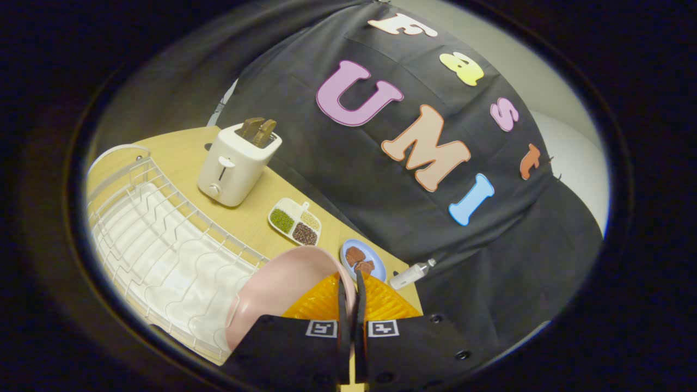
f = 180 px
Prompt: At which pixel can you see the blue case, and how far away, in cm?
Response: not in frame

Prompt: Where in the image do you see a pink plate, and how far from the camera (in cm)?
Response: (277, 289), 20 cm

